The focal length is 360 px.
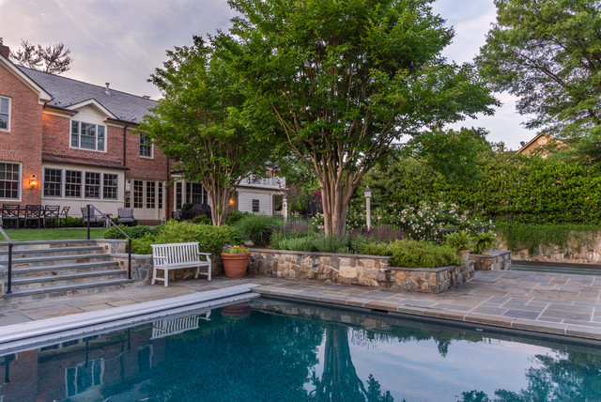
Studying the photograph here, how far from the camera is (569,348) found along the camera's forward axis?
4.05 meters

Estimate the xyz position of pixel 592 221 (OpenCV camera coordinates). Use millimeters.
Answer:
(10239, 709, 12695)

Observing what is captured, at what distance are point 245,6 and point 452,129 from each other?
546 centimetres

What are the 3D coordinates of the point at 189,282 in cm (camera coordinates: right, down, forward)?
(-243, 178, 791)

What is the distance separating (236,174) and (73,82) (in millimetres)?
13304

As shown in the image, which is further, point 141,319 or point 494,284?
point 494,284

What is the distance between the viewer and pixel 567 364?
3643mm

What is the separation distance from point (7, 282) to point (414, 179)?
45.0ft

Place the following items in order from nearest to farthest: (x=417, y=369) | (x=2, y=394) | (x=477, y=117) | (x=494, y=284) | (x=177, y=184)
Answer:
(x=2, y=394) → (x=417, y=369) → (x=494, y=284) → (x=477, y=117) → (x=177, y=184)

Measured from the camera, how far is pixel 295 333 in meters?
4.82

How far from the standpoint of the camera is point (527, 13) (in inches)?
623

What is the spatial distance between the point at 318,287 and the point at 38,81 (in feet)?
60.9

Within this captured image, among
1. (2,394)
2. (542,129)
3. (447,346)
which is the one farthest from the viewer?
(542,129)

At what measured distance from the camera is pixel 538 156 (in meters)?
14.2

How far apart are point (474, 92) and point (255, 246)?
21.1 feet

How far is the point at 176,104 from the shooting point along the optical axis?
12664 mm

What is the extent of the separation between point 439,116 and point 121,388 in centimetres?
764

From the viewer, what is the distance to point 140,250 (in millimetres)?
8203

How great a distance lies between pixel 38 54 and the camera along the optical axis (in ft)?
92.6

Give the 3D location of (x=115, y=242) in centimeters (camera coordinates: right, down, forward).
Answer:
(-417, 94, 812)

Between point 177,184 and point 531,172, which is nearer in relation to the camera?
point 531,172

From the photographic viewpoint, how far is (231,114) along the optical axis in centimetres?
947
